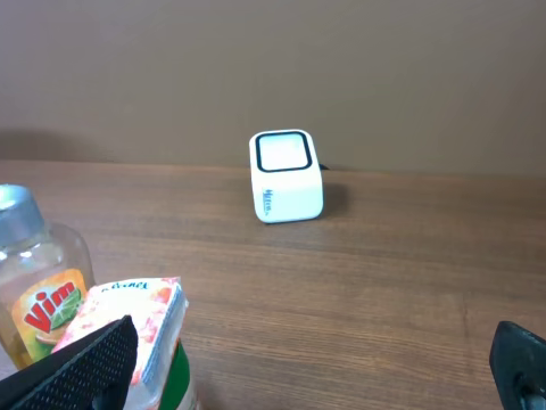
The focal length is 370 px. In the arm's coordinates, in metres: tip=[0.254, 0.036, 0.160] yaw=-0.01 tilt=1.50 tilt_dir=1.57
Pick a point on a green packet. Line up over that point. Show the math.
Green packet: at (182, 388)
Where the gripper would land: below the picture
Gap right in the picture ≈ -0.077 m
Gap up in the picture ≈ 0.064 m
Picture right, in the arm's axes = (cos(yaw), sin(yaw)) = (cos(-0.01), sin(-0.01)) = (1.000, -0.010)
Picture up, in the arm's axes = (-sin(yaw), cos(yaw)) = (0.010, 1.000)
Move = gap right × picture right + gap up × picture up = -0.077 × (1.000, -0.010) + 0.064 × (0.010, 1.000) = (-0.076, 0.065) m
Target = tip + move = (0.254, 0.036) + (-0.076, 0.065) = (0.178, 0.101) m
Length of the move = √((-0.076)² + 0.065²) = 0.100 m
Lined up already (within 0.02 m)? 0.100 ≥ 0.02, so no
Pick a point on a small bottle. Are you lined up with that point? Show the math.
Small bottle: at (33, 271)
Where the gripper would land: below the picture
Gap right in the picture ≈ -0.171 m
Gap up in the picture ≈ 0.105 m
Picture right, in the arm's axes = (cos(yaw), sin(yaw)) = (cos(-0.01), sin(-0.01)) = (1.000, -0.010)
Picture up, in the arm's axes = (-sin(yaw), cos(yaw)) = (0.010, 1.000)
Move = gap right × picture right + gap up × picture up = -0.171 × (1.000, -0.010) + 0.105 × (0.010, 1.000) = (-0.170, 0.107) m
Target = tip + move = (0.254, 0.036) + (-0.170, 0.107) = (0.084, 0.143) m
Length of the move = √((-0.170)² + 0.107²) = 0.201 m
Lined up (within 0.02 m)? 0.201 ≥ 0.02, so no
